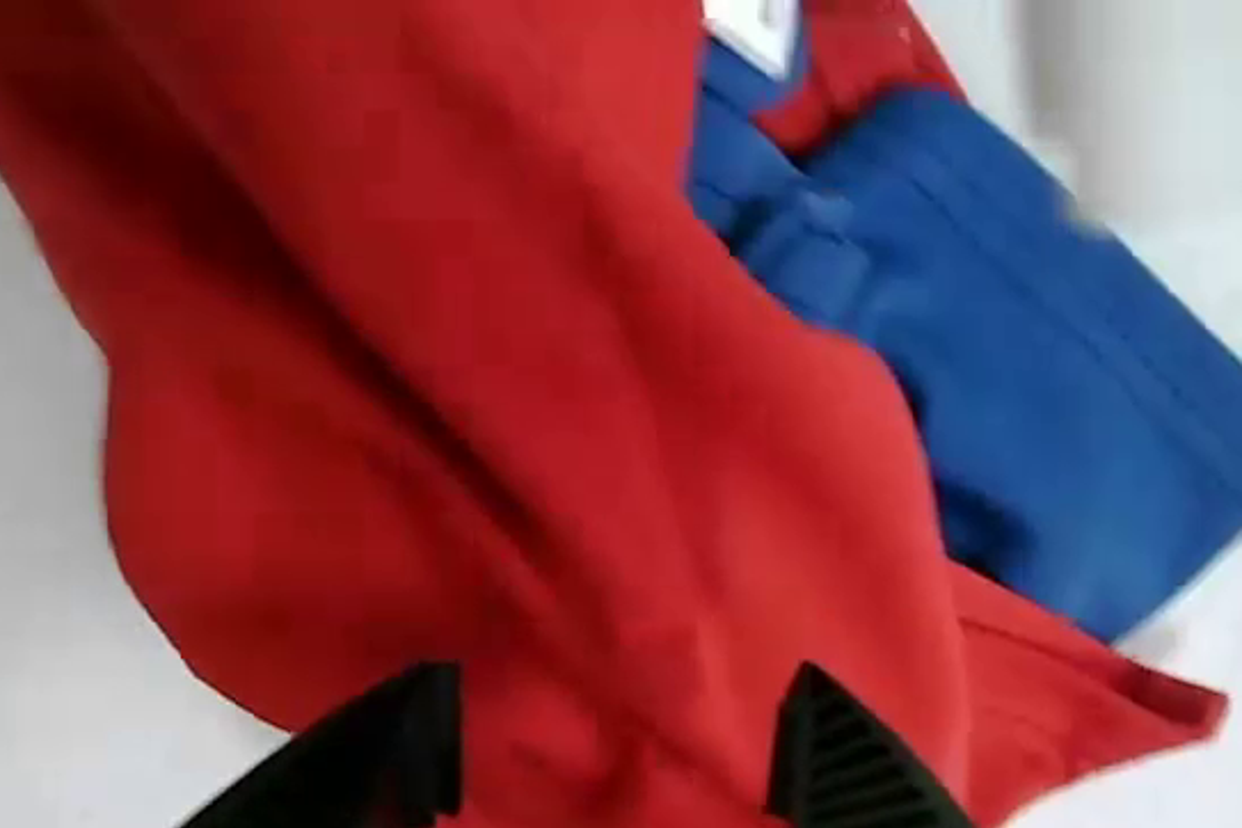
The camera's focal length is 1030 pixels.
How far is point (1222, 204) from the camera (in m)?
0.20
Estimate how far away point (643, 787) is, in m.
0.20
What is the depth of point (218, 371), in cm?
20.9
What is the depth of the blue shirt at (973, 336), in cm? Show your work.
Real size ≈ 13.8 cm
Edges: (704, 67), (1203, 566)
Apparent size = √((1203 − 704)² + (566 − 67)²) = 706 px
Depth = focal length × real size / apparent size = 1030 × 13.8 / 706 = 20.1 cm
